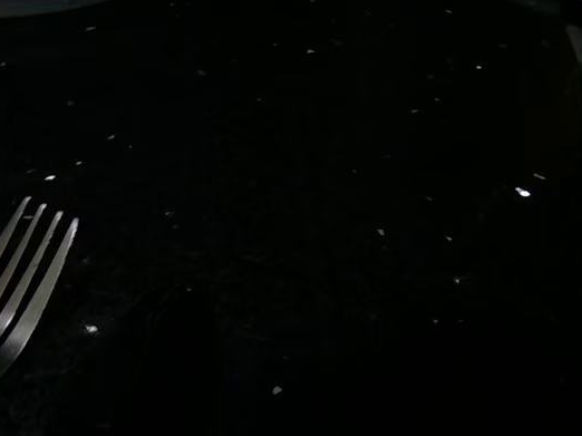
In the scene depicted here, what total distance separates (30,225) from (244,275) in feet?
0.23

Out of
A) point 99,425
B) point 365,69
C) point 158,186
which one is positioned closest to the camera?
point 99,425

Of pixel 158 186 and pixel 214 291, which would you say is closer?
pixel 214 291

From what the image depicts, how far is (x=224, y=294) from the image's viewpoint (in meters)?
0.12

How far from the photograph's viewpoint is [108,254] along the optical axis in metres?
0.14

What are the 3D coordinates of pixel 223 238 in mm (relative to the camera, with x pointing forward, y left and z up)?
(135, 20, -6)

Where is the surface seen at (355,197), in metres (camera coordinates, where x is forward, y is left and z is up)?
(0.165, -0.023, 0.007)

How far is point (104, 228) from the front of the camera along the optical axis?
0.14 meters

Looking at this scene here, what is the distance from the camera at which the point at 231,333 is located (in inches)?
4.29

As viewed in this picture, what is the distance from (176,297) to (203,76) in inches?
4.84

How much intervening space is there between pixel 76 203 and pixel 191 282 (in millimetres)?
52

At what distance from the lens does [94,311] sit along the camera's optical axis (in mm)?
123

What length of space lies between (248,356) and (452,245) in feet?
0.26

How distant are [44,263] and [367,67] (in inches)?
6.38

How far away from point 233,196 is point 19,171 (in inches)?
2.89

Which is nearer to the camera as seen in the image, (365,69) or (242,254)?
(242,254)

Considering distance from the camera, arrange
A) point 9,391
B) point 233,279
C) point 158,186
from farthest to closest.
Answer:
point 158,186, point 233,279, point 9,391

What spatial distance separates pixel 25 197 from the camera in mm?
144

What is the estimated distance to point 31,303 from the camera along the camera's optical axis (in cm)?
12.0

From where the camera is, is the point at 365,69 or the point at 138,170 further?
the point at 365,69

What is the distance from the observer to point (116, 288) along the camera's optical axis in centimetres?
13.0

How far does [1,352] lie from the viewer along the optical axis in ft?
0.35

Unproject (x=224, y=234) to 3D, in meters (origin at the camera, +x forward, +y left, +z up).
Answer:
(0.136, 0.020, -0.005)
